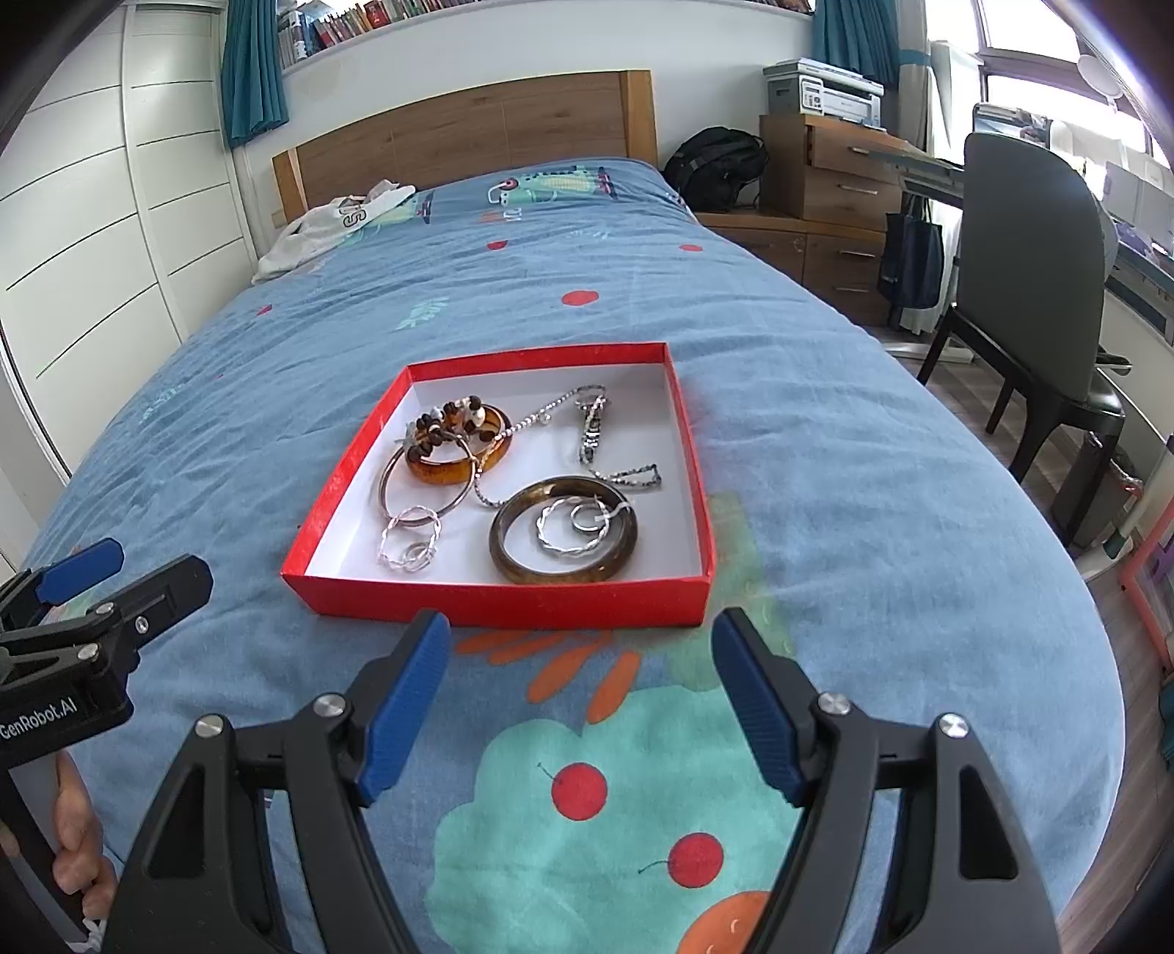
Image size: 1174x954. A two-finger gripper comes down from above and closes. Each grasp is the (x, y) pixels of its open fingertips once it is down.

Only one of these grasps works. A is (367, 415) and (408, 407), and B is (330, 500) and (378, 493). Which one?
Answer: B

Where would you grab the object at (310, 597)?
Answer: [[654, 479], [721, 478]]

